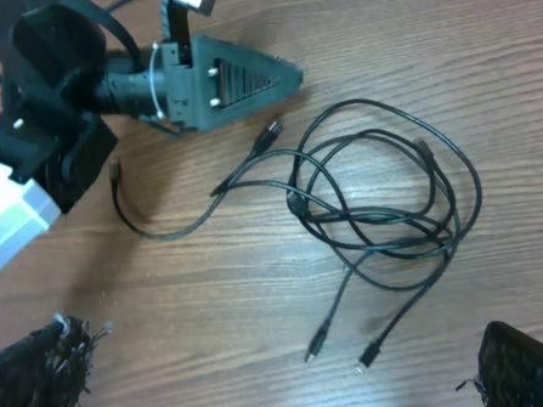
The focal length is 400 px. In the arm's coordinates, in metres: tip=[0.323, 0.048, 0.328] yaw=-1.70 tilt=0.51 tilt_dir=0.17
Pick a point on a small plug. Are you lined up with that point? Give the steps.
Small plug: pixel (316, 343)
Where the gripper would land: (343, 245)
Offset right in the picture ≈ -0.030 m
Offset up in the picture ≈ -0.106 m
Picture right, in the arm's axes = (cos(yaw), sin(yaw)) = (cos(-1.70), sin(-1.70)) = (-0.129, -0.992)
Picture up, in the arm's axes = (-sin(yaw), cos(yaw)) = (0.992, -0.129)
Move = offset right × picture right + offset up × picture up = -0.030 × (-0.129, -0.992) + (-0.106) × (0.992, -0.129) = (-0.101, 0.043) m
New position = tip + move = (0.323, 0.048) + (-0.101, 0.043) = (0.222, 0.091) m
Length of the move = √((-0.101)² + 0.043²) = 0.110 m
Lined up (within 0.02 m)? 0.110 ≥ 0.02, so no
